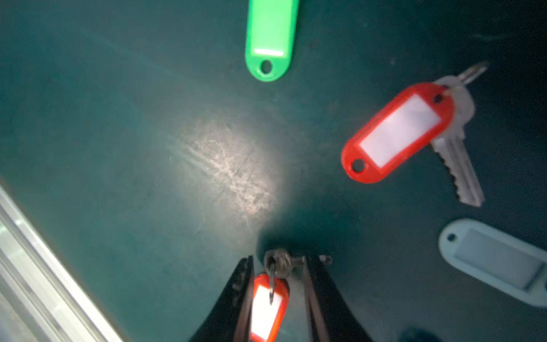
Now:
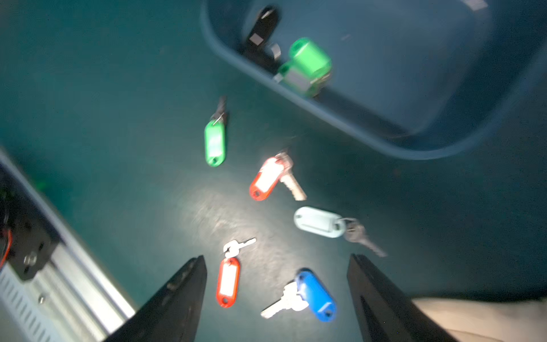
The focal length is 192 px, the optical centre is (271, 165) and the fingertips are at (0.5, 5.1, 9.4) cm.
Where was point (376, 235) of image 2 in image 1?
out of view
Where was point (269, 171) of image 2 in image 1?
[406, 117]
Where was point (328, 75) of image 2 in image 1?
out of view
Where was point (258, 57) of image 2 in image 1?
out of view
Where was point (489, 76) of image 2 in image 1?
out of view
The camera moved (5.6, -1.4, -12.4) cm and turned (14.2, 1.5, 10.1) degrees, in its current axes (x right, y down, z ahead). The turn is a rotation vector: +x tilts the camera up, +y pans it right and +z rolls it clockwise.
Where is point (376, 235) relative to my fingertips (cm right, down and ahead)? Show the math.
In image 1: out of view, so can't triangulate
Depth ≈ 19.0 cm
Right of the camera ≈ 10.4 cm
Down from the camera ≈ 6.5 cm
From the fingertips = (right, down, depth) − fingertips = (10.4, 6.5, 19.0) − (0.5, 5.1, 9.4) = (9.9, 1.4, 9.6) cm
Would closing now pinch that exact spot? no
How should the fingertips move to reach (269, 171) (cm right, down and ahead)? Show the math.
In image 1: (406, 117)
Lens distortion: small
Corrected for the turn = (406, 117) rotated by (-14.2, -1.5, -10.1) degrees = (387, 145)
Disparity in x = 387 − 269 = 118 px
Pixels from centre = 387 − 271 = 116 px
Depth = (focal length × move right − pixels from centre × move ahead) ÷ disparity = (192 × 5.6 − 116 × (-12.4)) ÷ 118 = (1075.2 − (-1438.4)) ÷ 118 = 2513.6 ÷ 118 = 21.3 cm
Right of the camera = (x − centre x) × depth ÷ focal length = (269 − 271) × 21.3 ÷ 192 = -0.2 cm
Down from the camera = (y − centre y) × depth ÷ focal length = (171 − 165) × 21.3 ÷ 192 = 0.7 cm
From the fingertips = (right, down, depth) − fingertips = (-0.2, 0.7, 21.3) − (0.5, 5.1, 9.4) = (-0.7, -4.4, 11.9) cm
Would closing now pinch that exact spot? no
